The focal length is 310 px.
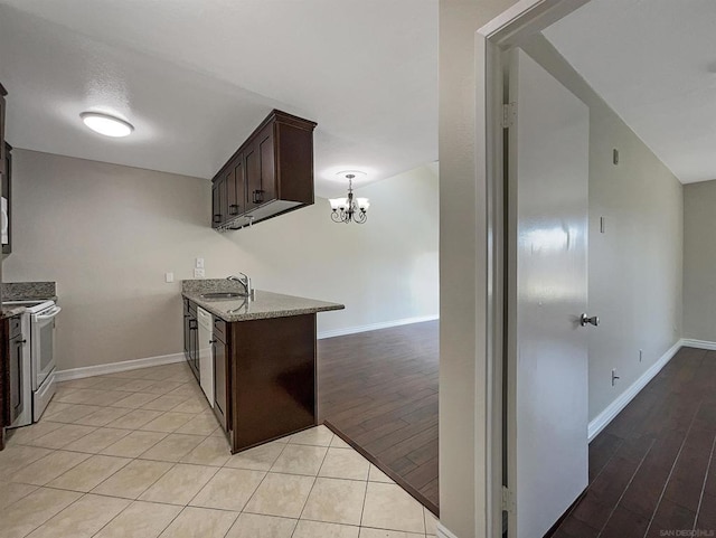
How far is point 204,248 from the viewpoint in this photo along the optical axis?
4078mm

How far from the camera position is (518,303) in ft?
3.98

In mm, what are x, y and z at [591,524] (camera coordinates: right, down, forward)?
(1112, 1216, 1463)

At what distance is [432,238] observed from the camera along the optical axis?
690cm

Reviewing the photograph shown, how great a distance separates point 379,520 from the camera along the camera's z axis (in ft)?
4.88

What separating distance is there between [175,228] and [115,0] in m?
2.91

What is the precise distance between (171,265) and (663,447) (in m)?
4.93

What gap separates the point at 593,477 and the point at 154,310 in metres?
4.42

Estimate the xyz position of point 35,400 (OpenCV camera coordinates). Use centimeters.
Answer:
(-256, 105, 244)

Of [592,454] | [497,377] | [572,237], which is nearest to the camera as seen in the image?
[497,377]

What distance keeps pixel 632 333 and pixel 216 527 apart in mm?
3406

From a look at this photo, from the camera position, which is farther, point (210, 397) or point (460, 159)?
point (210, 397)

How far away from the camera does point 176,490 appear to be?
66.6 inches

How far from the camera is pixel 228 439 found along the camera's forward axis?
2.14 metres

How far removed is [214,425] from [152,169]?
311 centimetres

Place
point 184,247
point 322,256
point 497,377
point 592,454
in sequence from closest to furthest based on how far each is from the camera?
point 497,377, point 592,454, point 184,247, point 322,256

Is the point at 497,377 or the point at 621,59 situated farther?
the point at 621,59

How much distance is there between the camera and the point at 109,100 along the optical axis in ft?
7.08

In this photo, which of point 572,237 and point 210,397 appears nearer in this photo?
point 572,237

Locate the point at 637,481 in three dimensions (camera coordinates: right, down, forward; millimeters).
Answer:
(1575, 1200, 1732)

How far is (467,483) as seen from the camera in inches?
48.7

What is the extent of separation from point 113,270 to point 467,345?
4023 mm

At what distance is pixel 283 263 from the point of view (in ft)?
15.4
